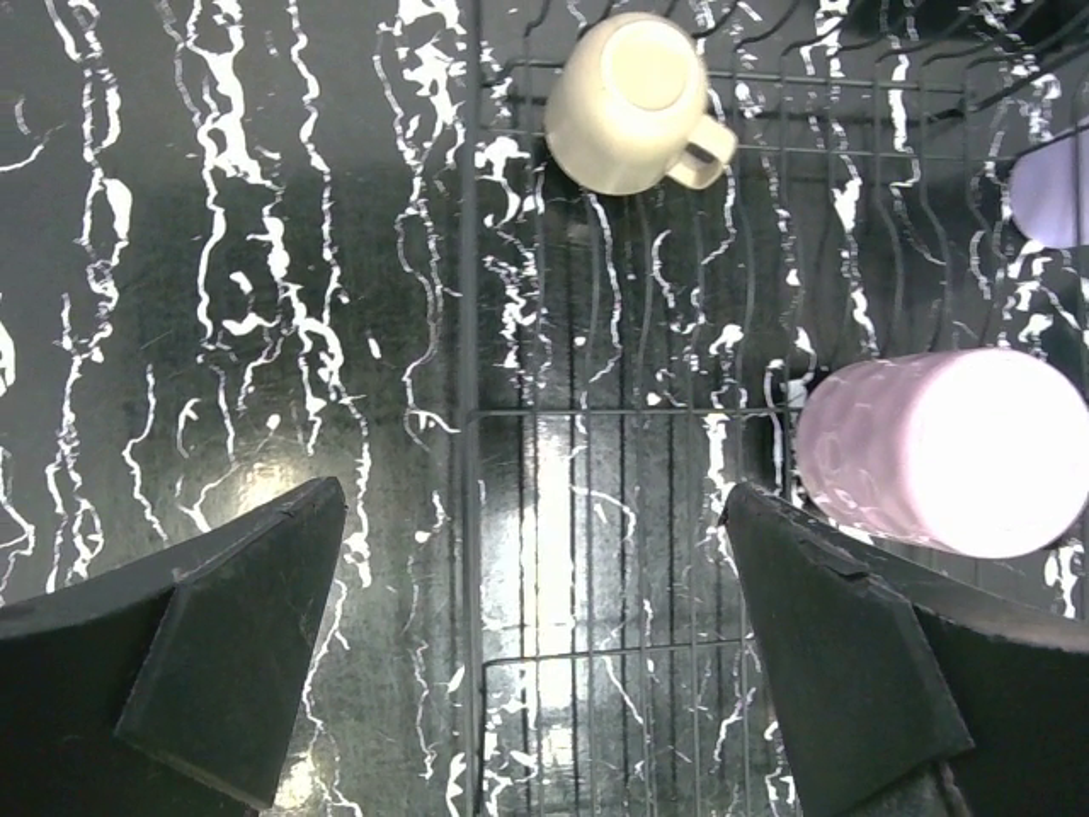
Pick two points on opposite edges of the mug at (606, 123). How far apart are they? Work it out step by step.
Physical size ~ 7.6 cm
Opposite edges: (547, 148), (708, 81)
Size in pixels = sqrt((708 - 547)**2 + (148 - 81)**2) = 174 px
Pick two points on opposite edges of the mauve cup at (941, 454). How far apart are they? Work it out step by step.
Physical size ~ 7.6 cm
Opposite edges: (941, 353), (941, 547)
Size in pixels = 547 - 353 = 194 px
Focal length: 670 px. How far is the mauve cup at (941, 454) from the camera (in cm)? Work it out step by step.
Depth = focal length * physical size / size in pixels = 670 * 7.6 / 194 = 26.2 cm
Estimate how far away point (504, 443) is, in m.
0.334
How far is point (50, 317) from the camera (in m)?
0.302
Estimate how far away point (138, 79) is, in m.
0.307
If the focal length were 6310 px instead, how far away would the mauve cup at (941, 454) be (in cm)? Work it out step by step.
Depth = focal length * physical size / size in pixels = 6310 * 7.6 / 194 = 247.2 cm
